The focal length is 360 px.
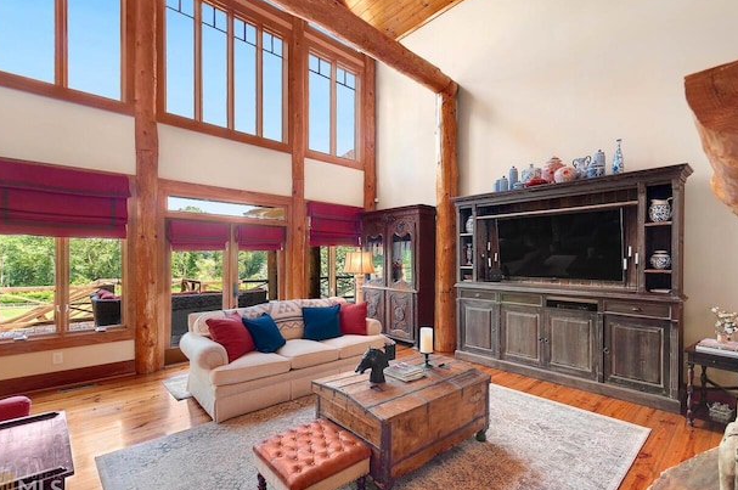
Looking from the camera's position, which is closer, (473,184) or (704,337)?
(704,337)

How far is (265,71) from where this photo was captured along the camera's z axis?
5.72m

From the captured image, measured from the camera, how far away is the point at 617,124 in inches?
156

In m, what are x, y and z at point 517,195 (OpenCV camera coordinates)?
(1.78, -0.59, 4.28)

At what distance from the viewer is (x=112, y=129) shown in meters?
4.24

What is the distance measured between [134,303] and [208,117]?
2659 mm

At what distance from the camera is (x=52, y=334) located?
12.9 ft

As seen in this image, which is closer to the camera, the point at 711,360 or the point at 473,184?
the point at 711,360

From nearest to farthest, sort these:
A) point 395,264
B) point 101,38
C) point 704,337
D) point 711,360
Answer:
point 711,360 < point 704,337 < point 101,38 < point 395,264

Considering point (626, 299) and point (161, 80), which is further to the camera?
point (161, 80)

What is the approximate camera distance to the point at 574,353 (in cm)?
376

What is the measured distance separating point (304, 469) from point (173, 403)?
88.7 inches

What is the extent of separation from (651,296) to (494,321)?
64.2 inches

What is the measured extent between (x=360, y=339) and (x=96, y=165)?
11.7 feet

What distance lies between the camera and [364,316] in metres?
4.40

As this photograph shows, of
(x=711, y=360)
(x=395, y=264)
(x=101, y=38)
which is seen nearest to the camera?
(x=711, y=360)

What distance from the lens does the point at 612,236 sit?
3.76 metres

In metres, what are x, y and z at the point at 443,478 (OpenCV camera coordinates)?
(0.48, 1.50, 2.28)

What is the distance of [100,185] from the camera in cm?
407

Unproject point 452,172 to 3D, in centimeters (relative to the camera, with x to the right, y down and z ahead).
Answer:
(126, -109, 538)

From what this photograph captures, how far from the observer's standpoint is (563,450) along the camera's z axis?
257cm

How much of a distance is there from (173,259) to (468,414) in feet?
13.4

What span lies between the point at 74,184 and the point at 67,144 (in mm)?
455
